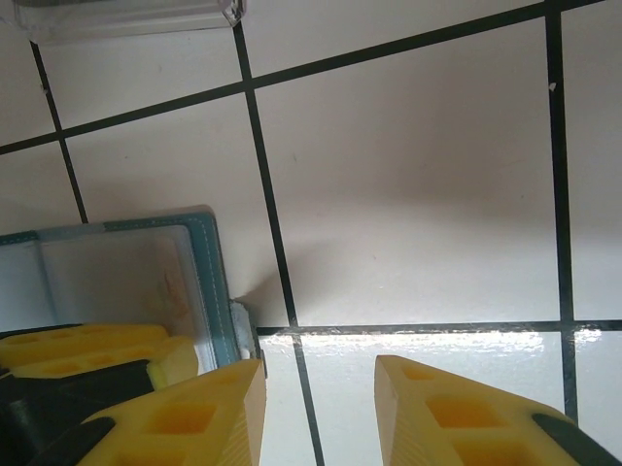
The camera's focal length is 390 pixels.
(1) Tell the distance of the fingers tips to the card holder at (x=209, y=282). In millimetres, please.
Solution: 87 millimetres
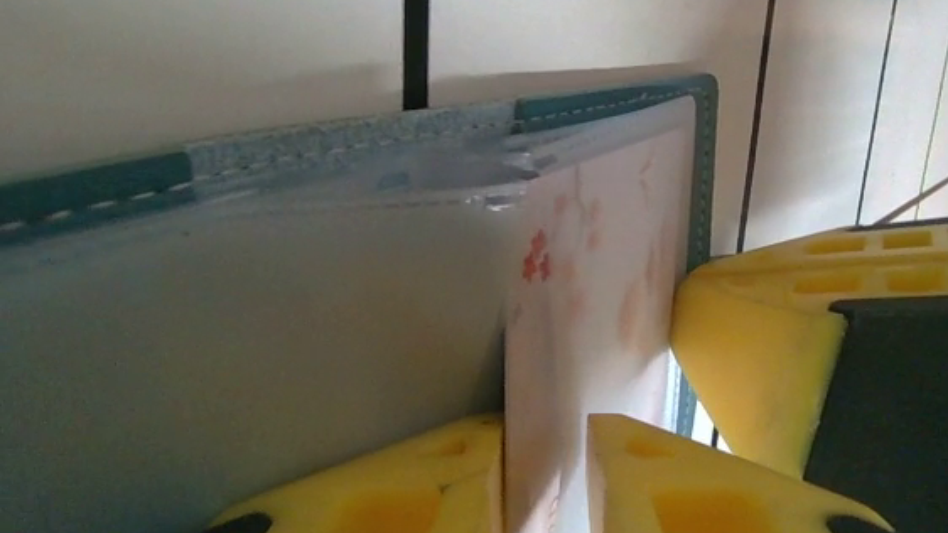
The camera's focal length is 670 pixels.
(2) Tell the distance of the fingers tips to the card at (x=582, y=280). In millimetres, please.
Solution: 24 millimetres
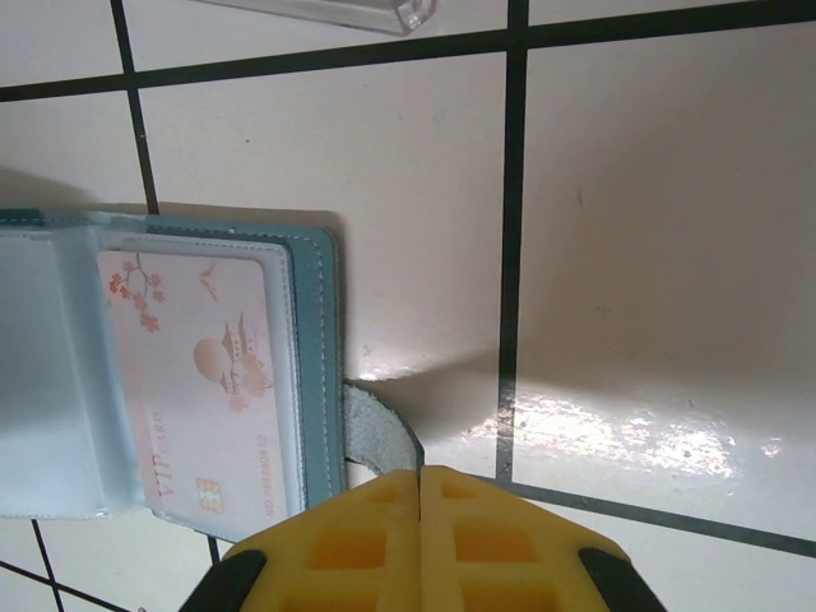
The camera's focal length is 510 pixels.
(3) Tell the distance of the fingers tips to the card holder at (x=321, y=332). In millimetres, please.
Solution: 48 millimetres
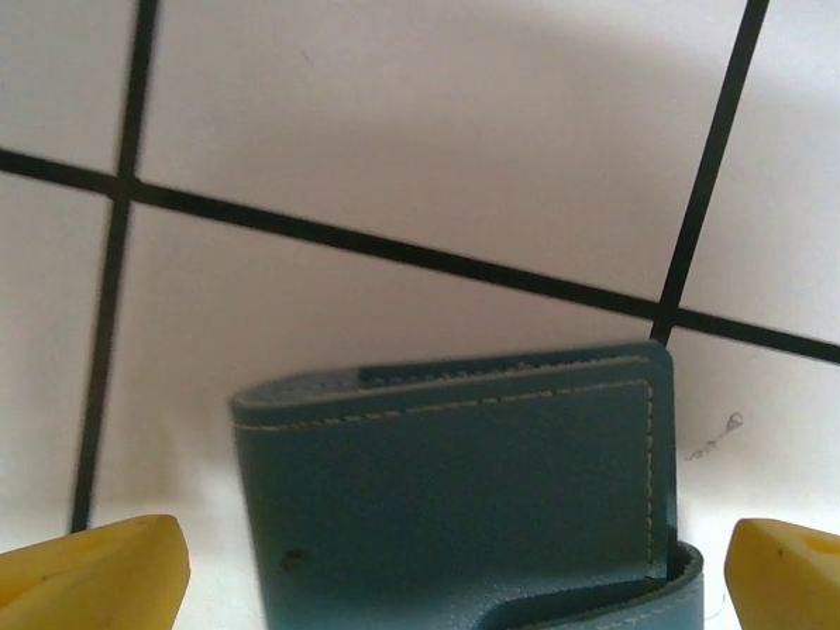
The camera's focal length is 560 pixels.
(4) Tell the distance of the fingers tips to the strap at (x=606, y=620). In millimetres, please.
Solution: 28 millimetres
